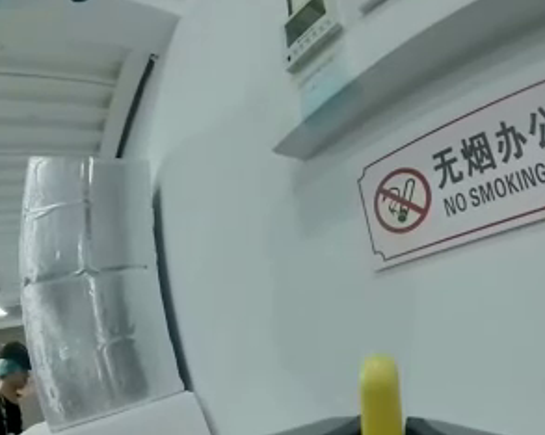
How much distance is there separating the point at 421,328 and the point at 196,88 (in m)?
0.81

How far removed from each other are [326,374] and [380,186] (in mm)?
240

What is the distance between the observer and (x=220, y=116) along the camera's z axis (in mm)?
630

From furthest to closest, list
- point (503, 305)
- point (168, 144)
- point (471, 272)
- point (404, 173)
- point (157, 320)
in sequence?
1. point (168, 144)
2. point (157, 320)
3. point (404, 173)
4. point (471, 272)
5. point (503, 305)

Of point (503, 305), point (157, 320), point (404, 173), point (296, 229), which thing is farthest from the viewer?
point (157, 320)

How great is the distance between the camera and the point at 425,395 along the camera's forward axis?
0.20 metres

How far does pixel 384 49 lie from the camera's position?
0.785 feet

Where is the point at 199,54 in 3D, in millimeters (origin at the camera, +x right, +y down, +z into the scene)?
(-230, -459, 833)

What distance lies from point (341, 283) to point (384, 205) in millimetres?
103

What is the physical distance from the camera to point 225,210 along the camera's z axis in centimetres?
56.0

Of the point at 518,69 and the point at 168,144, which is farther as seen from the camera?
the point at 168,144

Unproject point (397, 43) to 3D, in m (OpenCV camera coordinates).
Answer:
(0.096, -0.162, 0.228)

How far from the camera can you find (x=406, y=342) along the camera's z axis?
23.1 cm

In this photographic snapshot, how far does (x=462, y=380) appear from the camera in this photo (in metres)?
0.18

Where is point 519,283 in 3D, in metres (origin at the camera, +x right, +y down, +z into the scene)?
(0.184, 0.044, 0.153)

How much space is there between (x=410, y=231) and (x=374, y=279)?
66 millimetres

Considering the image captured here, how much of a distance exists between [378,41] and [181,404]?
78.3 centimetres

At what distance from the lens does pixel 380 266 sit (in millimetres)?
268

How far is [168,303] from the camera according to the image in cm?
83.2

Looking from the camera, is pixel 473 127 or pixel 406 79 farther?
pixel 406 79

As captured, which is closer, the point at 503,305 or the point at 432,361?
the point at 503,305

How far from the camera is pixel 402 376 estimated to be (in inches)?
9.00

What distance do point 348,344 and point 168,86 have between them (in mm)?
1097
